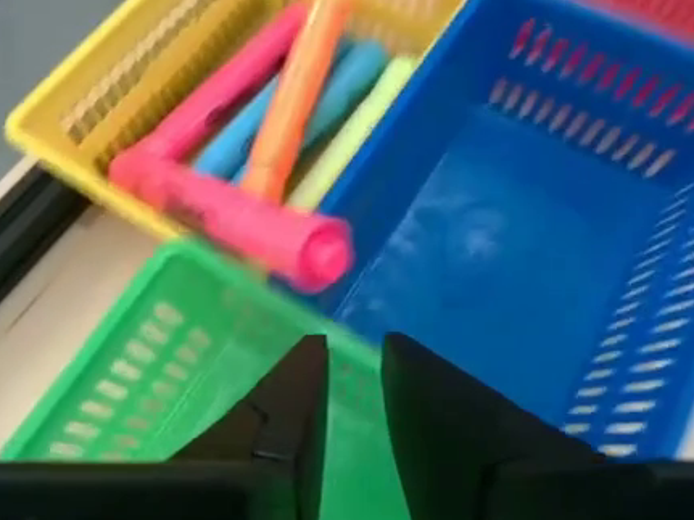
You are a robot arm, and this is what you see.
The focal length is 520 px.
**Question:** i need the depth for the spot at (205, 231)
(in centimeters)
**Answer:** about 15.9 cm

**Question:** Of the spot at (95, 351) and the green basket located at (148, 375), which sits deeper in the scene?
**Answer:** the green basket located at (148, 375)

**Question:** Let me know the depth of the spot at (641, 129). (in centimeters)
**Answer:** about 21.0 cm

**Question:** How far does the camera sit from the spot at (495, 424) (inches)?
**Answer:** about 2.7 in

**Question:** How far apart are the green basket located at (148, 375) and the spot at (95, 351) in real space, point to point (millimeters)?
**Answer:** about 28 mm

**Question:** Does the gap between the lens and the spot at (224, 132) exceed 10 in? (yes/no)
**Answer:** no

